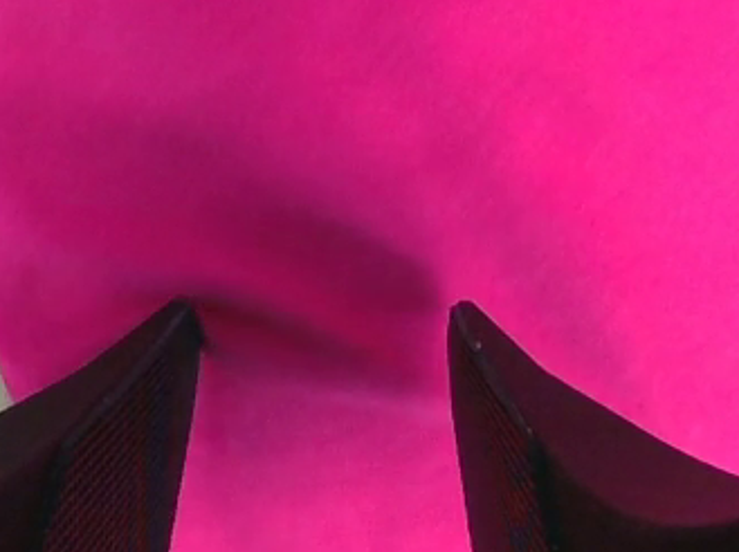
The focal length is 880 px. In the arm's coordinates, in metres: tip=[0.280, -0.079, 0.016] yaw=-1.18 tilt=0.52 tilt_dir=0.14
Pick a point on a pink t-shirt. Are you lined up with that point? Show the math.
Pink t-shirt: at (528, 5)
Going straight down, the gripper lands at: (318, 305)
Offset right in the picture ≈ 0.033 m
Offset up in the picture ≈ 0.050 m
Picture right, in the arm's axes = (cos(yaw), sin(yaw)) = (cos(-1.18), sin(-1.18)) = (0.381, -0.925)
Picture up, in the arm's axes = (-sin(yaw), cos(yaw)) = (0.925, 0.381)
Move = offset right × picture right + offset up × picture up = 0.033 × (0.381, -0.925) + 0.050 × (0.925, 0.381) = (0.059, -0.011) m
New position = tip + move = (0.280, -0.079) + (0.059, -0.011) = (0.339, -0.090) m
Distance to move = √(0.059² + (-0.011)²) = 0.060 m
Lined up (within 0.02 m)? 0.060 ≥ 0.02, so no
